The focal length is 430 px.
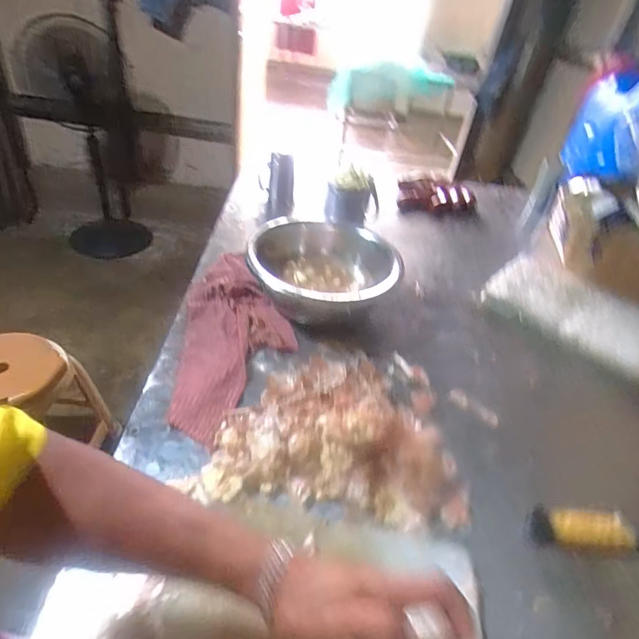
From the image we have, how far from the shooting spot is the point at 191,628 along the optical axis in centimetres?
41.1

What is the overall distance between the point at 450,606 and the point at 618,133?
127.9cm

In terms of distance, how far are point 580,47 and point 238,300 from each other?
1672 millimetres

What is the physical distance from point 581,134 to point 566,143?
0.089 metres

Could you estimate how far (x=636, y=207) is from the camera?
1106mm

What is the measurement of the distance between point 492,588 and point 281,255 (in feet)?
2.196

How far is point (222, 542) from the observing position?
12.68 inches

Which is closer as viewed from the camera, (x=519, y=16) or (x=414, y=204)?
(x=414, y=204)

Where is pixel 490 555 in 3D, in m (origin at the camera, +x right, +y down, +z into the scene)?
(0.206, 0.285, 0.524)

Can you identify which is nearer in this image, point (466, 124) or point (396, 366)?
point (396, 366)

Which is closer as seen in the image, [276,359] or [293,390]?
[293,390]

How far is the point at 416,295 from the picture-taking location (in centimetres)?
91.7

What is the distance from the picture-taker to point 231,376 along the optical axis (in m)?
0.687

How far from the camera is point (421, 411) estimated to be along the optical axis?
70.4 cm

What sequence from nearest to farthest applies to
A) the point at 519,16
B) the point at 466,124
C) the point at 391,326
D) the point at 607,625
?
the point at 607,625 → the point at 391,326 → the point at 519,16 → the point at 466,124

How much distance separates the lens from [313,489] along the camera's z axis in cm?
55.4

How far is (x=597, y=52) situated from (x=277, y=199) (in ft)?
4.387

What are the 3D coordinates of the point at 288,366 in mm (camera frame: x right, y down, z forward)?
(-51, 76, 708)

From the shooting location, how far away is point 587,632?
46.8 cm

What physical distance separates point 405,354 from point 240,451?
1.167 feet

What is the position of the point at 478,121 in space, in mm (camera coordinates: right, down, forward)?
(832, -1039, 2279)

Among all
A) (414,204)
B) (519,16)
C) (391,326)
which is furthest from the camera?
(519,16)

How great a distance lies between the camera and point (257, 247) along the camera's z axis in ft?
2.989
